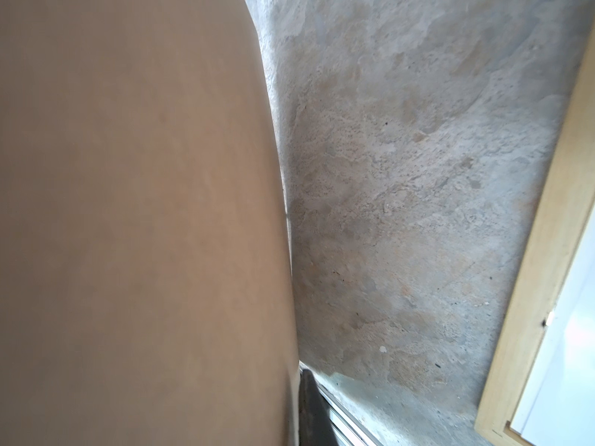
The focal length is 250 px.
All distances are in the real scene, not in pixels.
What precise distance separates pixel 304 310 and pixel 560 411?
25.2cm

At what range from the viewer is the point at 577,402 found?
138 millimetres

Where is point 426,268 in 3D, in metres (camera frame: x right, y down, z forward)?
(0.099, 0.033, 0.190)

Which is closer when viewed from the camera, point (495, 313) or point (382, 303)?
point (495, 313)

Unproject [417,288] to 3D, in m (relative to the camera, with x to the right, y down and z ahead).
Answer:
(0.097, 0.051, 0.201)

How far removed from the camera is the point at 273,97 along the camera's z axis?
287 mm

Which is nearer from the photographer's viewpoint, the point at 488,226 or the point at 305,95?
the point at 488,226

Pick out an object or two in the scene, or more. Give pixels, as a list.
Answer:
- backing board [104, 231]

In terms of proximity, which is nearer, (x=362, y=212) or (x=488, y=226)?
(x=488, y=226)

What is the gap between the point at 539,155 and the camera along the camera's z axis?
0.13 meters

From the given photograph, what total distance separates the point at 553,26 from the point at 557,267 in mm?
106

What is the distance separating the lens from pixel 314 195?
0.27 m

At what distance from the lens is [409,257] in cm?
20.0

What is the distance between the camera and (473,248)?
0.16 m

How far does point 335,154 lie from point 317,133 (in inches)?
1.20

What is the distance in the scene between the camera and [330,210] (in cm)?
26.0

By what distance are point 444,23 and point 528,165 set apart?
0.09 metres

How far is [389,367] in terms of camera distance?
24.4 cm
